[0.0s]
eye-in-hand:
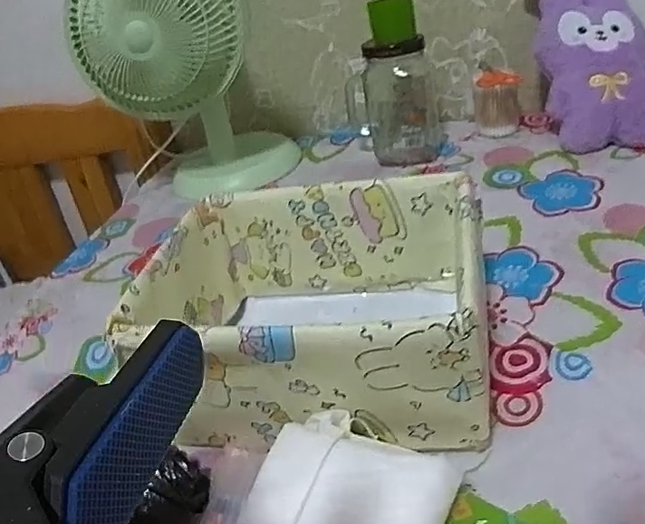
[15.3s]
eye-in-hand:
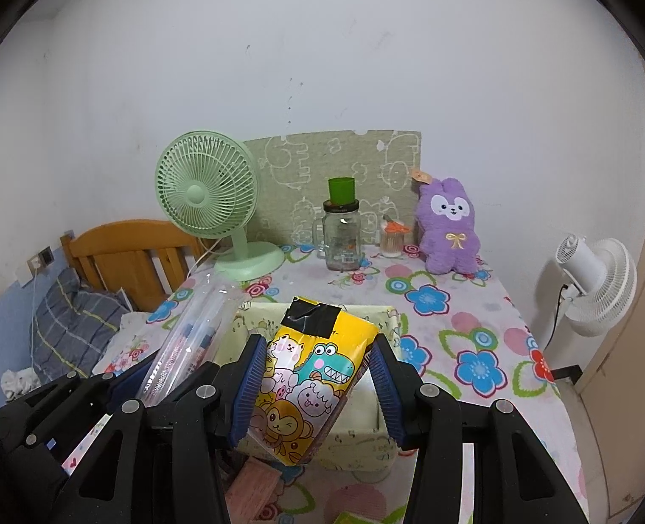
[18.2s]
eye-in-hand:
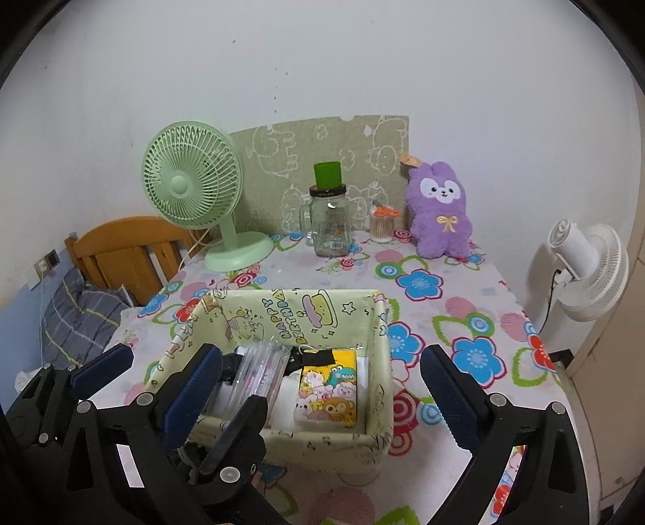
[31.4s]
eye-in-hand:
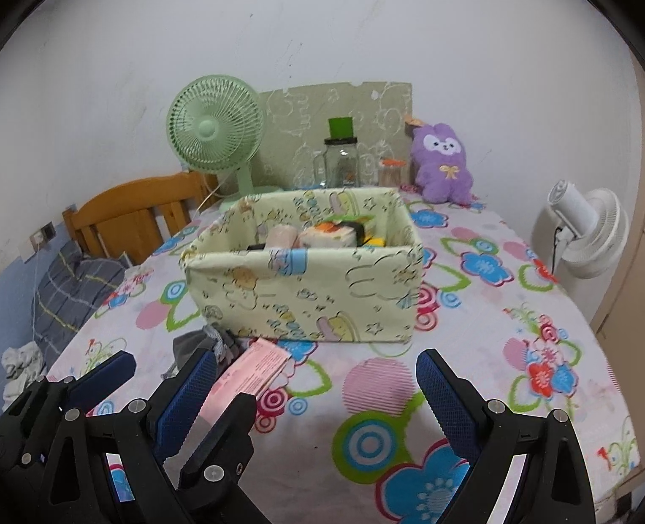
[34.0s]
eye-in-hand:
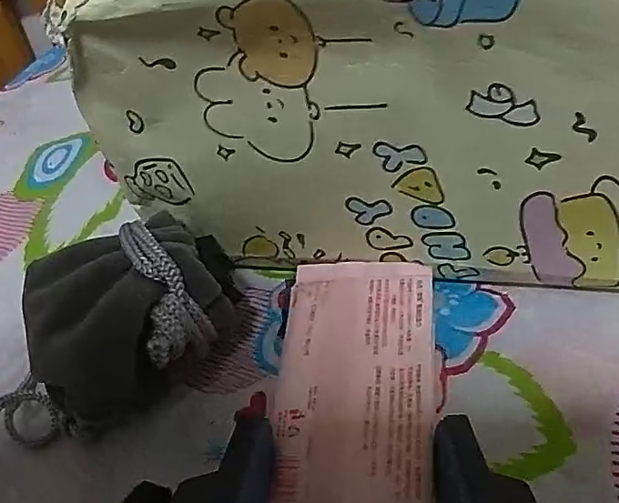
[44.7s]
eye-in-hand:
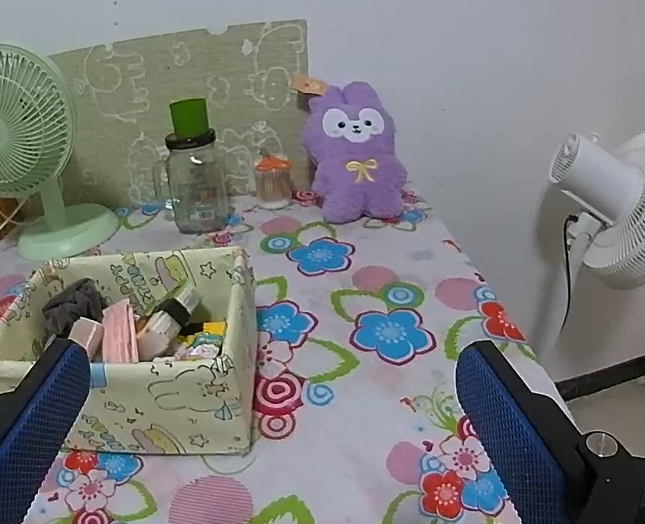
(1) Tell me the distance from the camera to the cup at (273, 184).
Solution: 70 centimeters
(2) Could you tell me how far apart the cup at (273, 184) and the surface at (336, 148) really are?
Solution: 11 centimeters
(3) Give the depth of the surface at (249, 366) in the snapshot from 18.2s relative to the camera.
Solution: 23 centimeters
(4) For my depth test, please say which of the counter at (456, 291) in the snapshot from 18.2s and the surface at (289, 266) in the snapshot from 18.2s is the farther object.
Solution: the surface at (289, 266) in the snapshot from 18.2s
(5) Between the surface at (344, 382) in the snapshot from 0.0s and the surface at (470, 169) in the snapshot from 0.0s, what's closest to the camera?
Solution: the surface at (344, 382) in the snapshot from 0.0s
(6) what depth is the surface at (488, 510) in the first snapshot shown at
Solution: 23 centimeters
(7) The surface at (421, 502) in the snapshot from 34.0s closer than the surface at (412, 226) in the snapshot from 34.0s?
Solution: yes
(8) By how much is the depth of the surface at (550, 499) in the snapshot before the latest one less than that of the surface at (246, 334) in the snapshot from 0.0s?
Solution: 15 centimeters
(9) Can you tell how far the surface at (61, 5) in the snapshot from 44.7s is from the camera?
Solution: 58 centimeters
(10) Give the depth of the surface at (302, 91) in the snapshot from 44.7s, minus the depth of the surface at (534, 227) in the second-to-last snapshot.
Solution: 56 centimeters
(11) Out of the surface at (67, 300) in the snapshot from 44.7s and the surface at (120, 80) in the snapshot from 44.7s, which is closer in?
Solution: the surface at (67, 300) in the snapshot from 44.7s
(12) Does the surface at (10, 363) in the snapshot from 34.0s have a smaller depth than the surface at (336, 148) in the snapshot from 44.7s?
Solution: yes
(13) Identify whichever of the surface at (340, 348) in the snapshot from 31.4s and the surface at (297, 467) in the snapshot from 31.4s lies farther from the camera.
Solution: the surface at (340, 348) in the snapshot from 31.4s
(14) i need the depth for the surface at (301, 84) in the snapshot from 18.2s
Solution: 43 centimeters
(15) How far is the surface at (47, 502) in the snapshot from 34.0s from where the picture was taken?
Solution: 13 centimeters
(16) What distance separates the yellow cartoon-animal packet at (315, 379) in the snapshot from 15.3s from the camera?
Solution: 10 centimeters
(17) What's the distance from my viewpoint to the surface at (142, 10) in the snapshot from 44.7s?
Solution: 61 centimeters
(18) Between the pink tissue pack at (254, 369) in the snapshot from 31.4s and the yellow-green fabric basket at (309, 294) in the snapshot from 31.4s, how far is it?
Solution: 8 centimeters
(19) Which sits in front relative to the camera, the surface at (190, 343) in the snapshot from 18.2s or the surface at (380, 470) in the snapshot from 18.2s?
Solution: the surface at (380, 470) in the snapshot from 18.2s
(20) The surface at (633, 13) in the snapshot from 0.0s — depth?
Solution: 53 centimeters
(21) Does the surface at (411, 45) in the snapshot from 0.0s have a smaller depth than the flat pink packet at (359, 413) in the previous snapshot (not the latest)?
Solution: no
